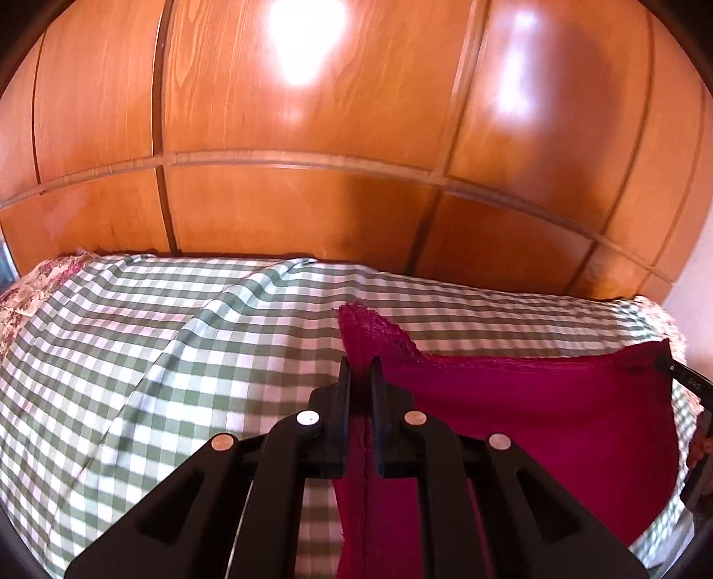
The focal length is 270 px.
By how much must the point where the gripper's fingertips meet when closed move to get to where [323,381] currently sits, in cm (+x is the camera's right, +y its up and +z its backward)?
(-2.8, -4.0, -10.4)

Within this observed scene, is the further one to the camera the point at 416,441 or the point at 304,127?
the point at 304,127

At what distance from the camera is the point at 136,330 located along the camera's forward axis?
232mm

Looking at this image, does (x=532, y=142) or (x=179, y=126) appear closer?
(x=179, y=126)

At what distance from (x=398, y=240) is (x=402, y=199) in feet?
0.217

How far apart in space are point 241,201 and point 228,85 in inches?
6.39

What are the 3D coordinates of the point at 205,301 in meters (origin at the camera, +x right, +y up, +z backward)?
(-0.173, -0.004, -0.282)

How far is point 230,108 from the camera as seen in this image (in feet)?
0.807

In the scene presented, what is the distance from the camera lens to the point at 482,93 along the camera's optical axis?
0.244m

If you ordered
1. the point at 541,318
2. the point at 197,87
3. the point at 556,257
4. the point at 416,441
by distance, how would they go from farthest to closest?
1. the point at 556,257
2. the point at 541,318
3. the point at 197,87
4. the point at 416,441

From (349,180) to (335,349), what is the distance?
21.0cm

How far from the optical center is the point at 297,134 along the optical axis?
0.281m

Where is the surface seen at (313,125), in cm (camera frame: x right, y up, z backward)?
(-5.0, 20.4, -27.6)

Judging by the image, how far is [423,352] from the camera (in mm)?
281

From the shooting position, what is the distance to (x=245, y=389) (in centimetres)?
21.4

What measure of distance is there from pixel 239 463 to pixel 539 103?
459mm

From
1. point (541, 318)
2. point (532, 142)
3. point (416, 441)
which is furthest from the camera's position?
point (541, 318)

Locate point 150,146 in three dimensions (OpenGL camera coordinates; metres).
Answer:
(-0.281, 0.208, -0.254)

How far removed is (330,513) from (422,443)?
0.150 metres

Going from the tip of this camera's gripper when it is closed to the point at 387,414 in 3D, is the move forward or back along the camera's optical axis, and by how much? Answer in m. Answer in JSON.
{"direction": "back", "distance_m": 0.046}

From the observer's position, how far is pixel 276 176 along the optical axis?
31.6cm

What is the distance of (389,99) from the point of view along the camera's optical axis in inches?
10.11

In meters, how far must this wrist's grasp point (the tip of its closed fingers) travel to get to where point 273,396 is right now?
0.120

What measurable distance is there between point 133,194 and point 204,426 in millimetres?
357

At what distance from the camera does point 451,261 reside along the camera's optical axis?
1.384 feet

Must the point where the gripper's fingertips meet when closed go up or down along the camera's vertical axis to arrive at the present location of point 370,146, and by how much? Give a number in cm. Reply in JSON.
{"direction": "up", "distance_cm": 21.9}

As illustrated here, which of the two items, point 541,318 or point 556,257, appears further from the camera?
point 556,257
